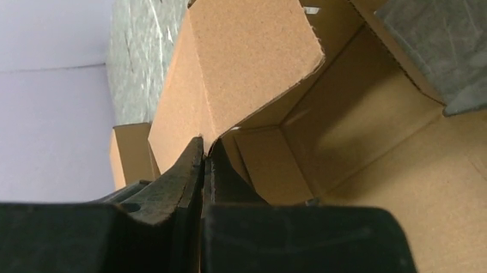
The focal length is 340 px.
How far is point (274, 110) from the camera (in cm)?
23.2
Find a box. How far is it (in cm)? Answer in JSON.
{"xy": [316, 110], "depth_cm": 21.6}
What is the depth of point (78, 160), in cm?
85.3
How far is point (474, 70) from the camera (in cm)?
13.5
